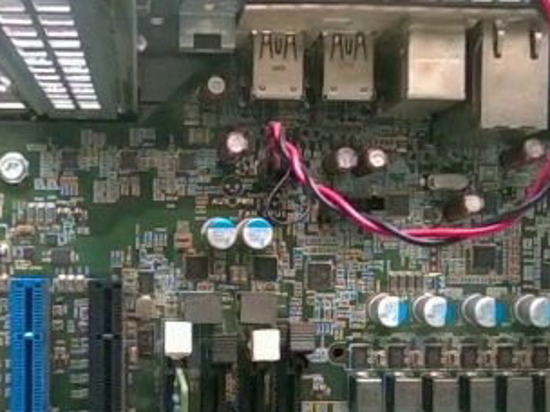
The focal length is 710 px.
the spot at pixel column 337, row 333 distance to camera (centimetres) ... 20.1
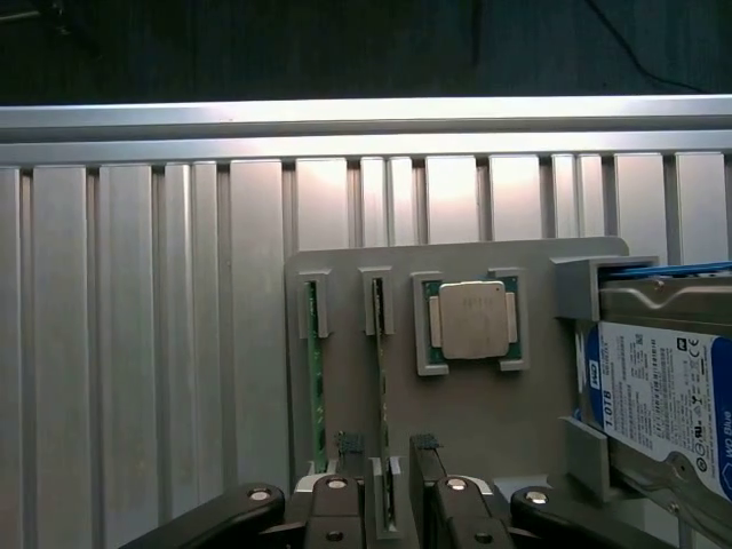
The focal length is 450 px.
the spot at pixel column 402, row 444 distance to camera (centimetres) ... 26.4
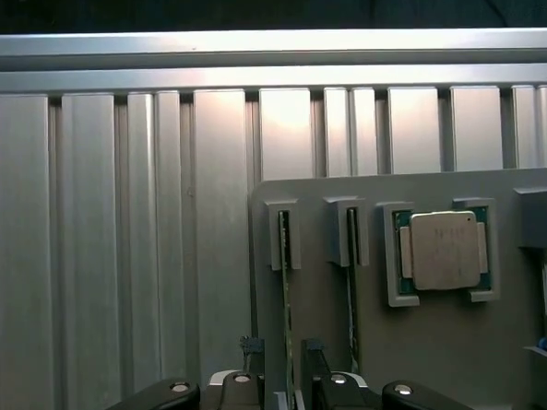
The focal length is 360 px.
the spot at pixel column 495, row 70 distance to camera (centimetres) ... 23.2
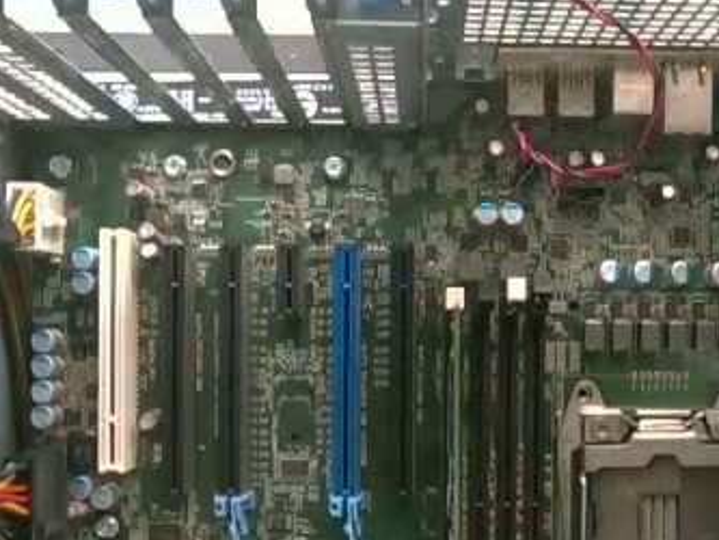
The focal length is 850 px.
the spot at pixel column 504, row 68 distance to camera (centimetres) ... 30.5
